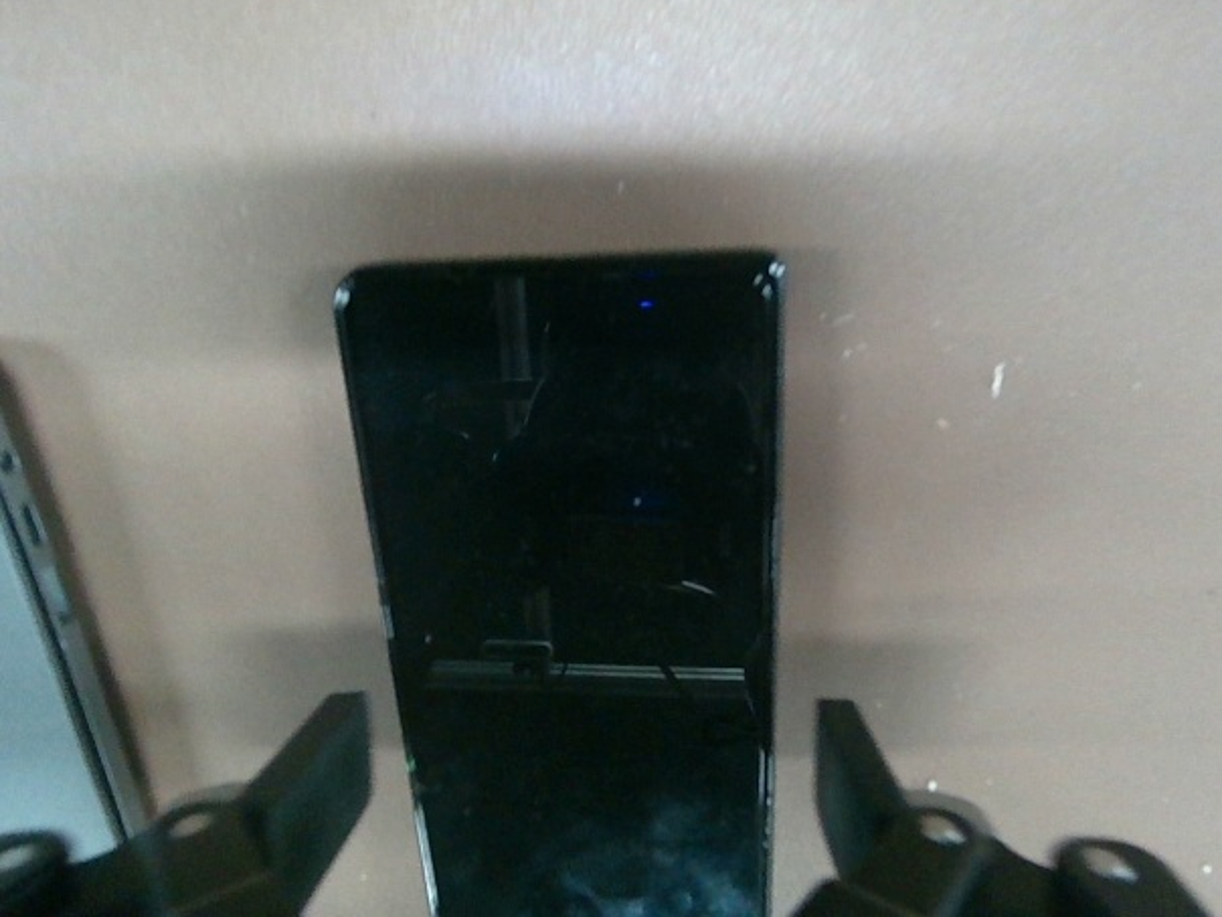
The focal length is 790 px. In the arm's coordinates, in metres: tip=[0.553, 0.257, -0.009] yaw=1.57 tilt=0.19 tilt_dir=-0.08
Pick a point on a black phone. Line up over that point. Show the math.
Black phone: pixel (565, 513)
Going straight down, the gripper lands at: (601, 719)
Error right in the image: about -0.003 m
Error up in the image: about 0.055 m
Image right, in the arm's axes = (cos(yaw), sin(yaw)) = (cos(1.57), sin(1.57)) = (0.001, 1.000)
Image up, in the arm's axes = (-sin(yaw), cos(yaw)) = (-1.000, 0.001)
Move = error right * image right + error up * image up = -0.003 * (0.001, 1.000) + 0.055 * (-1.000, 0.001) = (-0.055, -0.003) m
Target = tip + move = (0.553, 0.257) + (-0.055, -0.003) = (0.498, 0.254) m
Distance to move = sqrt((-0.055)^2 + (-0.003)^2) = 0.055 m
Already lined up (within 0.02 m)? 0.055 >= 0.02, so no
